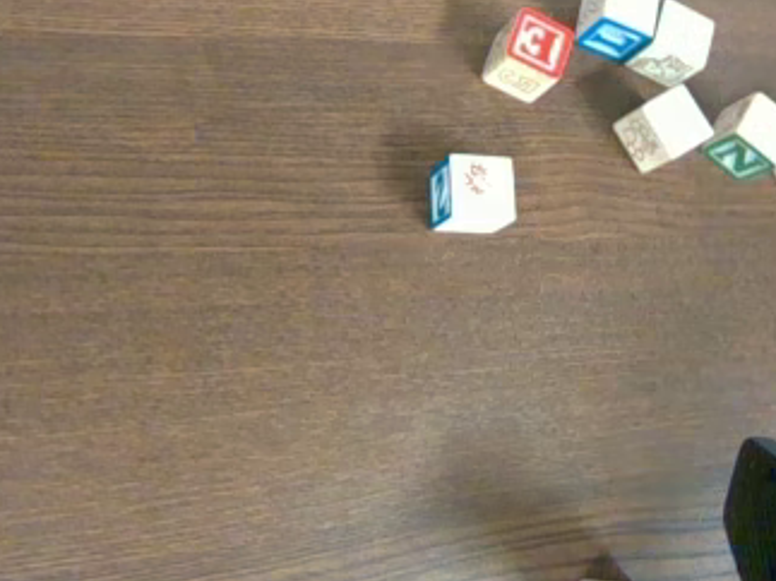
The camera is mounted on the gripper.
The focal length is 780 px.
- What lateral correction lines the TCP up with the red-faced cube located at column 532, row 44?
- right 8.9 cm
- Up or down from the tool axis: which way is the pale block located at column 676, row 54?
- down
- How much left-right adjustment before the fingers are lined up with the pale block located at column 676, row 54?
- right 16.9 cm
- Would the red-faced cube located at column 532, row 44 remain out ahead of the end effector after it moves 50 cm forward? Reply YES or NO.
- NO
